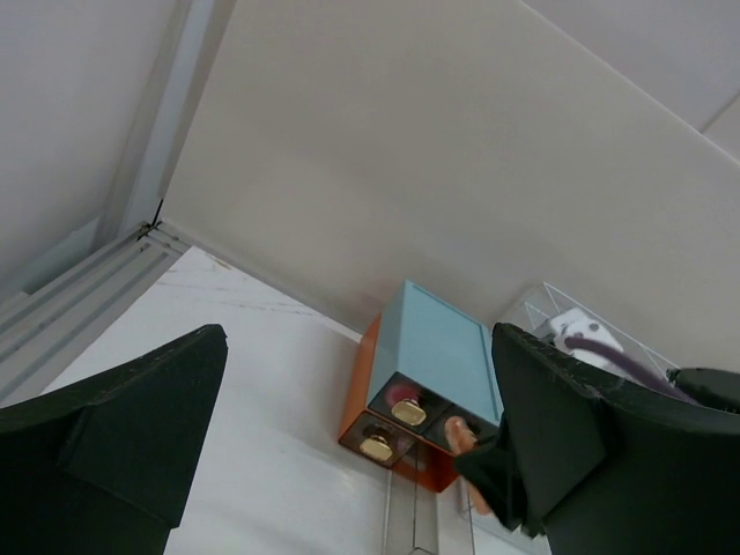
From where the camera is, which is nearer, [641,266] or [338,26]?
[338,26]

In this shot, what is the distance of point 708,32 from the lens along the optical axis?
576mm

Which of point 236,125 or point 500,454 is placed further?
point 236,125

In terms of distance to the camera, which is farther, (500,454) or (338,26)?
(338,26)

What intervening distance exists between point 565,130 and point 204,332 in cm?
64.6

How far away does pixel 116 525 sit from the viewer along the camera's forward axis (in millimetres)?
86

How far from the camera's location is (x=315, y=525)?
0.479 m

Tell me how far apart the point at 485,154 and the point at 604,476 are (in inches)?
25.41

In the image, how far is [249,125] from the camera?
0.678 meters

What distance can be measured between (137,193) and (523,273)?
669mm

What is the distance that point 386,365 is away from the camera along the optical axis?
55.9cm

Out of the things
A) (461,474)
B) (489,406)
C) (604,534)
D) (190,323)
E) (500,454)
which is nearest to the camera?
(604,534)

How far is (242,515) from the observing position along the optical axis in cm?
44.5

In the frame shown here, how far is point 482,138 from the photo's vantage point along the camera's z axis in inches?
25.85

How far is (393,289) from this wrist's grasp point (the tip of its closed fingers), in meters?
0.641

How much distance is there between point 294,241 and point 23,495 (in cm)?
71.0

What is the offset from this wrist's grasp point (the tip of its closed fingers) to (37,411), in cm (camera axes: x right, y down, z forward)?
(-5.3, 0.6, -7.1)

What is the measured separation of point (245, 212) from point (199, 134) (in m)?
0.136

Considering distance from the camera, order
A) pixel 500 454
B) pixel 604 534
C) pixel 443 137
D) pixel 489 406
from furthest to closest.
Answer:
pixel 443 137
pixel 489 406
pixel 500 454
pixel 604 534

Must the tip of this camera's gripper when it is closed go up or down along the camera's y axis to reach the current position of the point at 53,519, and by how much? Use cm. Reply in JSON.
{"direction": "down", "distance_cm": 2.1}

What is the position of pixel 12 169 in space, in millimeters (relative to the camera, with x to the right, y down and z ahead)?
(-389, -123, 483)

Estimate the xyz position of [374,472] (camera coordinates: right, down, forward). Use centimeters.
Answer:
(0.1, 24.1, 57.7)

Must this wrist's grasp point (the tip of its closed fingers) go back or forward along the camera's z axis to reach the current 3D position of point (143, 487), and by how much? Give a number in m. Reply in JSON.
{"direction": "back", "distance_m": 0.053}

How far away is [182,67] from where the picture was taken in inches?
26.89

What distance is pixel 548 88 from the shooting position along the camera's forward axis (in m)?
0.617

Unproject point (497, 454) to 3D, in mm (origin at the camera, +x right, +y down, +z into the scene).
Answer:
(94, 129, 341)

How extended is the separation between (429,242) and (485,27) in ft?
1.030
